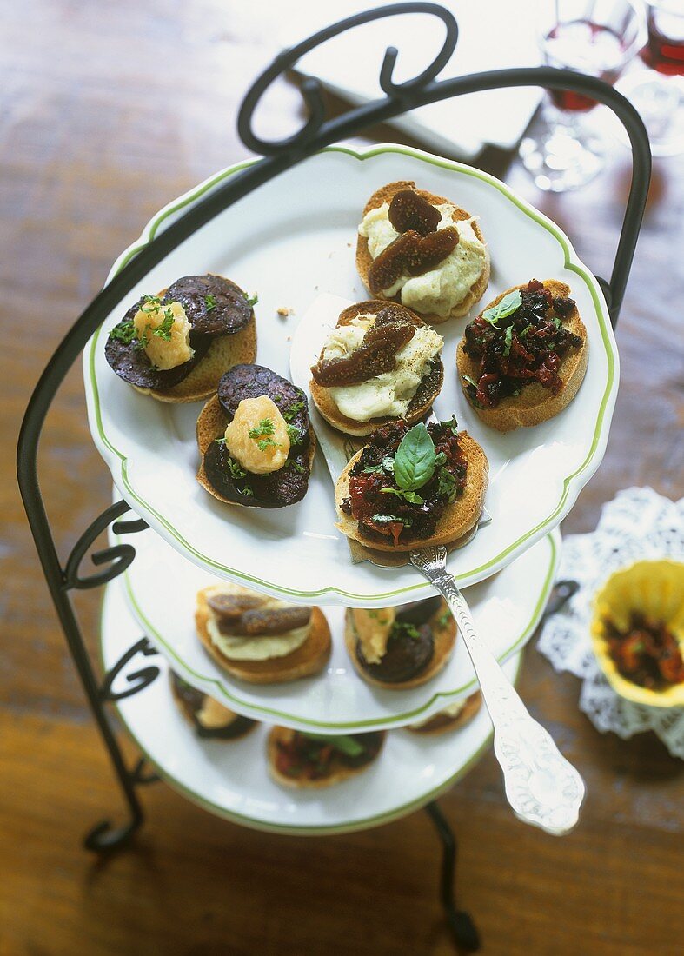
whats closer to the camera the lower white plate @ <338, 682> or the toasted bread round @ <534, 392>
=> the toasted bread round
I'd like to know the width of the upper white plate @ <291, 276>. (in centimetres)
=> 26.0 centimeters
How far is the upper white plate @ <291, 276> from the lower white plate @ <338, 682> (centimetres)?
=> 25.3 centimeters
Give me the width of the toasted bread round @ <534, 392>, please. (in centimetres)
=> 6.9 centimeters
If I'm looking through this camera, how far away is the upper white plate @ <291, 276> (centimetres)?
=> 78.8 centimeters
